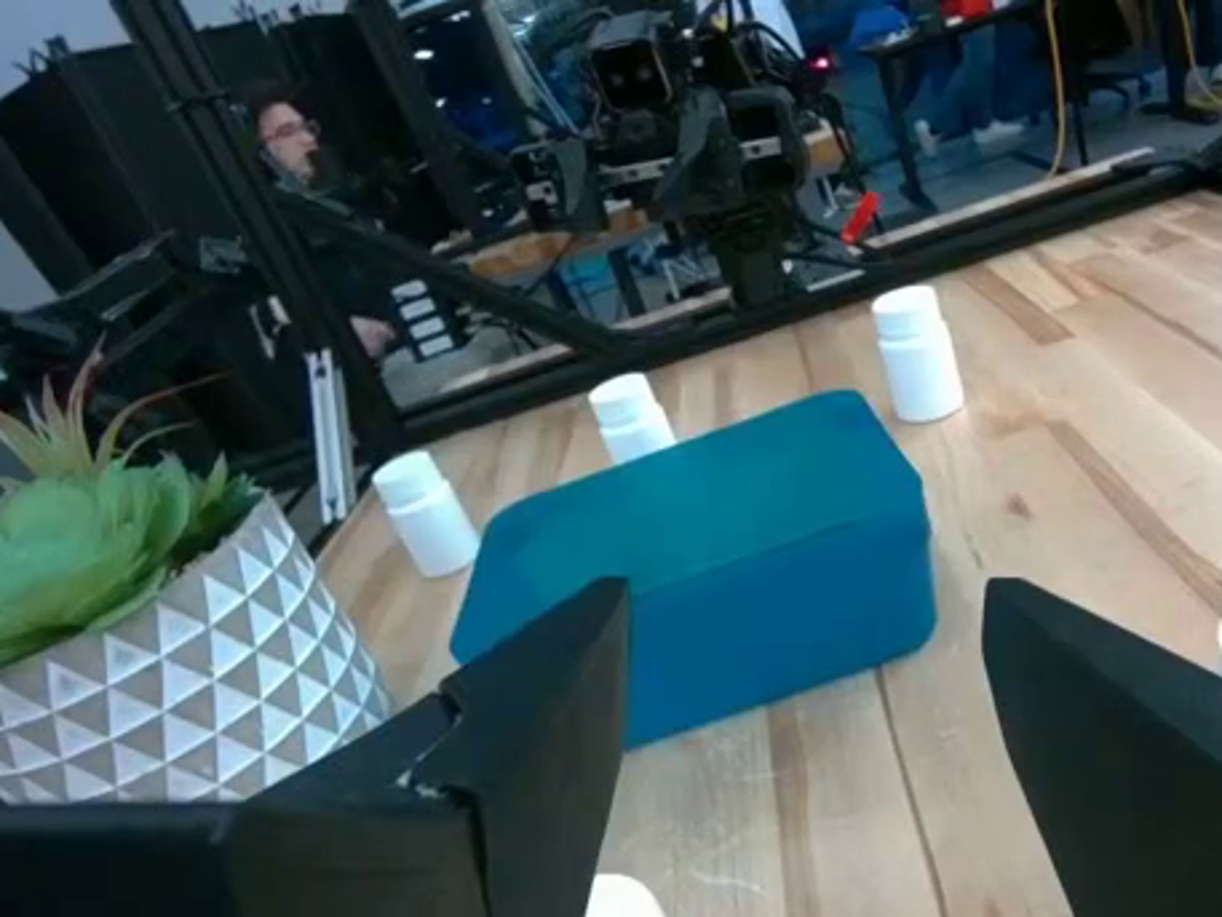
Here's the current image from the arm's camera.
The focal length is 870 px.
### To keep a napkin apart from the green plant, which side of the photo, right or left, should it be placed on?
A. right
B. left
A

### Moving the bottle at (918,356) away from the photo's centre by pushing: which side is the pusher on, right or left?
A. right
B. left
B

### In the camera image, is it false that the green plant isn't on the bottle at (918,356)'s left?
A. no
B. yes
B

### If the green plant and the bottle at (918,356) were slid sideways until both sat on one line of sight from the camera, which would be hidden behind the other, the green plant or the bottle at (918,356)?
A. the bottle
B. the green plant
A

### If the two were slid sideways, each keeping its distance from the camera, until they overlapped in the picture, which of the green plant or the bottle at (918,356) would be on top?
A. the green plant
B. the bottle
A

